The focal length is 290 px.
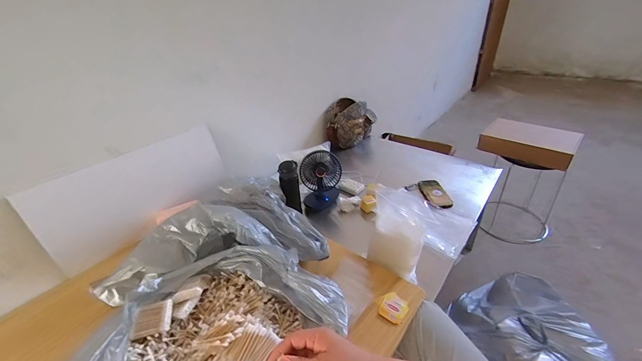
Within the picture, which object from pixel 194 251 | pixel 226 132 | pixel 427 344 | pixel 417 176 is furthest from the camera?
pixel 417 176

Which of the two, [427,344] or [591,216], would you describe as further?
[591,216]

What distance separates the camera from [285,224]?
782mm

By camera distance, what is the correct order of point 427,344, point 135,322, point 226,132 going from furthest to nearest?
point 226,132 → point 427,344 → point 135,322

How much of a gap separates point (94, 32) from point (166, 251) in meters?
0.591

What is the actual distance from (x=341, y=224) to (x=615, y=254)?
1.373 meters

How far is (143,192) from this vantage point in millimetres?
940

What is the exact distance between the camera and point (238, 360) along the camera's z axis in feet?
1.509

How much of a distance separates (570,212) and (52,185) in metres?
2.285

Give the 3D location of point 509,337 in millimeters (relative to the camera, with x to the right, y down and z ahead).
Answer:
(488, 406, 746)

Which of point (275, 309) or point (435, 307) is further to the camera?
point (435, 307)

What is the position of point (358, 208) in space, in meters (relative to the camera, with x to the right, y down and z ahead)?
(0.139, 0.104, 1.068)

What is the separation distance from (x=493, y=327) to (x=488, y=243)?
746mm

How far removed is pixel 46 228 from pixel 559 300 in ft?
4.858

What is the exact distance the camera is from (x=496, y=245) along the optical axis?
1.456 m

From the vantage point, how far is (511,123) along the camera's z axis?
1457mm

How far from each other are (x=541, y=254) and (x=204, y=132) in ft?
5.257

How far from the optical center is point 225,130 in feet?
3.315

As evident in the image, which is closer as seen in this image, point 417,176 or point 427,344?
point 427,344

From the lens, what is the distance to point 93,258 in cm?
82.0

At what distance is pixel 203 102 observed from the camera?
3.068 ft

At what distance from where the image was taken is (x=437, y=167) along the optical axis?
1348 millimetres

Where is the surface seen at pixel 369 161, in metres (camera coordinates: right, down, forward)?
(0.252, -0.098, 1.512)
